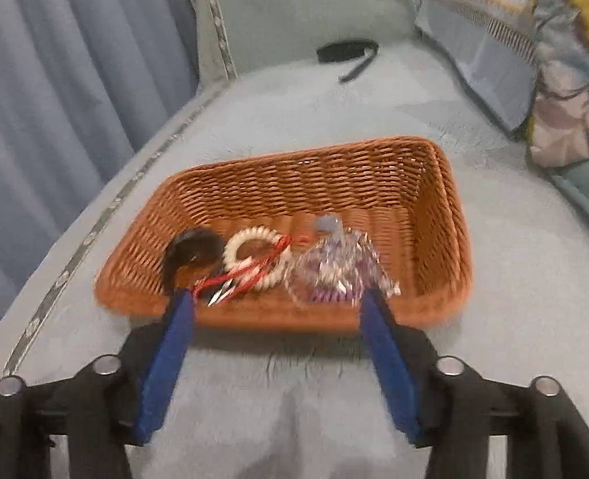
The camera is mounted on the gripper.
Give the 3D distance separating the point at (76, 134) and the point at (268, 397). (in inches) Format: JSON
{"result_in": 30.2}

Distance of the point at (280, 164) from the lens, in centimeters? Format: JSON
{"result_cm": 34.5}

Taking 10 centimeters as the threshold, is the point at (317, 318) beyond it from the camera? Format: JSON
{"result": true}

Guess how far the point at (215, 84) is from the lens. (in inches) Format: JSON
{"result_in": 41.6}

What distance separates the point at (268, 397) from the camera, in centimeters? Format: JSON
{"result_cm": 22.7}

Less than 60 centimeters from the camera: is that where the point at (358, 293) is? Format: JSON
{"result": true}

